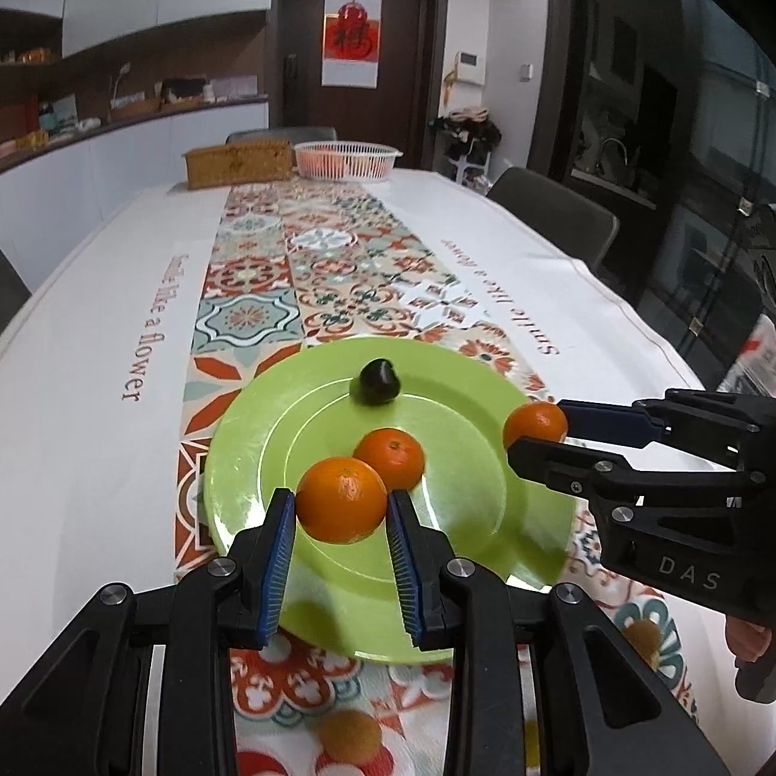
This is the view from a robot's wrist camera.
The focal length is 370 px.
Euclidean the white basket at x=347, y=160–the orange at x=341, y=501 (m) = 0.822
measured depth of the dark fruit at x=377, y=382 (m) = 0.237
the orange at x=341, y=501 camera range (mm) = 110
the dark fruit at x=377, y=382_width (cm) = 2.8
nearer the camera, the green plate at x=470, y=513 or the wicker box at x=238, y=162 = green plate
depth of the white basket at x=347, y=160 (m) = 0.693
